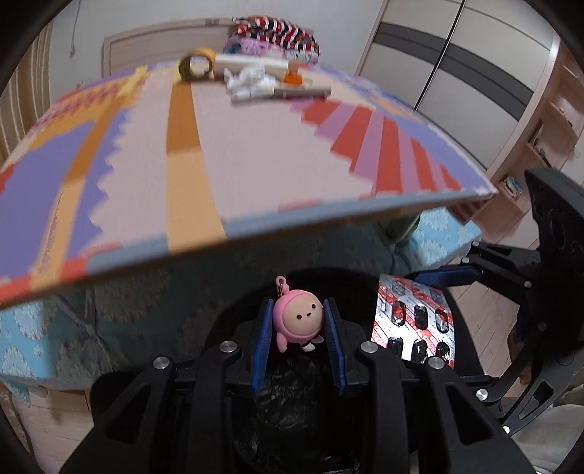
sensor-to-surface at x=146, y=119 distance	0.143 meters
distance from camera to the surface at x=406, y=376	0.063 meters
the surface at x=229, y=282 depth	0.358 meters
